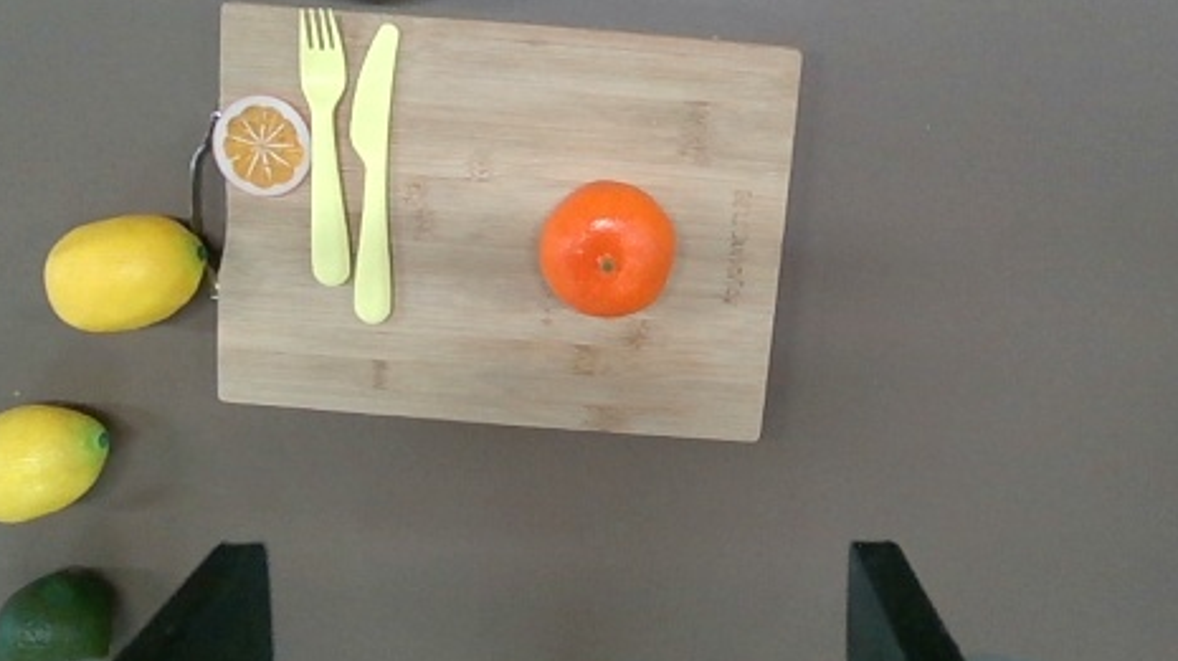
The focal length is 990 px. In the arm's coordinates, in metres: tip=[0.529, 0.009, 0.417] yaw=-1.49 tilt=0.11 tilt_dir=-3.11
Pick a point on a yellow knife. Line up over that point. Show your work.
Yellow knife: pixel (371, 107)
Spot straight below the gripper: (609, 157)
Error right in the picture ≈ -0.136 m
Error up in the picture ≈ 0.031 m
Picture right, in the arm's axes = (cos(yaw), sin(yaw)) = (cos(-1.49), sin(-1.49)) = (0.081, -0.997)
Picture up, in the arm's axes = (-sin(yaw), cos(yaw)) = (0.997, 0.081)
Move = error right × picture right + error up × picture up = -0.136 × (0.081, -0.997) + 0.031 × (0.997, 0.081) = (0.020, 0.138) m
New position = tip + move = (0.529, 0.009) + (0.020, 0.138) = (0.549, 0.147) m
Length of the move = √(0.020² + 0.138²) = 0.139 m
Lined up before the move (within 0.02 m)? 0.139 ≥ 0.02, so no
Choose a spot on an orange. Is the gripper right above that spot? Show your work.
Orange: pixel (606, 246)
Spot straight below the gripper: (609, 157)
Error right in the picture ≈ -0.001 m
Error up in the picture ≈ -0.039 m
Picture right, in the arm's axes = (cos(yaw), sin(yaw)) = (cos(-1.49), sin(-1.49)) = (0.081, -0.997)
Picture up, in the arm's axes = (-sin(yaw), cos(yaw)) = (0.997, 0.081)
Move = error right × picture right + error up × picture up = -0.001 × (0.081, -0.997) + (-0.039) × (0.997, 0.081) = (-0.039, -0.002) m
New position = tip + move = (0.529, 0.009) + (-0.039, -0.002) = (0.490, 0.007) m
Length of the move = √((-0.039)² + (-0.002)²) = 0.039 m
Lined up (within 0.02 m)? 0.039 ≥ 0.02, so no
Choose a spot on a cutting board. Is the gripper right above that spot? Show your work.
Cutting board: pixel (510, 117)
Spot straight below the gripper: (609, 157)
Error right in the picture ≈ -0.057 m
Error up in the picture ≈ 0.024 m
Picture right, in the arm's axes = (cos(yaw), sin(yaw)) = (cos(-1.49), sin(-1.49)) = (0.081, -0.997)
Picture up, in the arm's axes = (-sin(yaw), cos(yaw)) = (0.997, 0.081)
Move = error right × picture right + error up × picture up = -0.057 × (0.081, -0.997) + 0.024 × (0.997, 0.081) = (0.019, 0.059) m
New position = tip + move = (0.529, 0.009) + (0.019, 0.059) = (0.548, 0.068) m
Length of the move = √(0.019² + 0.059²) = 0.062 m
Lined up (within 0.02 m)? 0.062 ≥ 0.02, so no
